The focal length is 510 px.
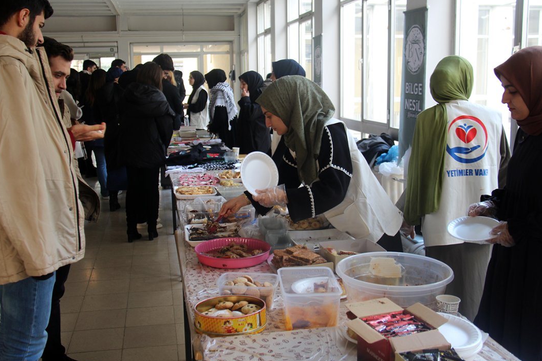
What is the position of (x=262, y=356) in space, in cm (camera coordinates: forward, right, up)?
(132, -2, -45)

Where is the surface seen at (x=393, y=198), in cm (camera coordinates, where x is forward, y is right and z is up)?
(439, 106, -15)

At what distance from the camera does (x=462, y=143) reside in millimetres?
2602

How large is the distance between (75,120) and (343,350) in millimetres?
2740

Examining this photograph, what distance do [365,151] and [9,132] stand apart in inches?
138

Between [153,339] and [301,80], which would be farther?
[153,339]

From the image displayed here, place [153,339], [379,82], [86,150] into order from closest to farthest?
1. [153,339]
2. [379,82]
3. [86,150]

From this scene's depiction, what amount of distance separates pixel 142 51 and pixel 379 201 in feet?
43.6

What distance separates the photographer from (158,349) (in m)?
2.95

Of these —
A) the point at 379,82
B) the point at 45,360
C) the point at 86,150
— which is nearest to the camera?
the point at 45,360

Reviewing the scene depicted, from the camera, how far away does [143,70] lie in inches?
184

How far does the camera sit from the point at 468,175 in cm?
262

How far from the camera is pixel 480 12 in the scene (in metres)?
3.97

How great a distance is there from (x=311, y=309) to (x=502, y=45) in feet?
9.58

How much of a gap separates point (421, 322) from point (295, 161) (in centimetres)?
132

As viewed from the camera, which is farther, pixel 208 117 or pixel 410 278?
pixel 208 117

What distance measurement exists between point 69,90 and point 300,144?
569cm

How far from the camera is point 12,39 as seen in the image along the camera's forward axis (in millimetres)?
1591

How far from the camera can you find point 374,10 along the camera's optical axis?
585 centimetres

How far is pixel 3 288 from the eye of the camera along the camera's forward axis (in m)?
1.68

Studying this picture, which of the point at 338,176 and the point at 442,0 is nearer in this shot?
the point at 338,176

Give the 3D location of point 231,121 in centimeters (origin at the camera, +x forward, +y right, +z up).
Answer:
(634, -49, 74)

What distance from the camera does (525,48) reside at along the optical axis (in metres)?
1.92
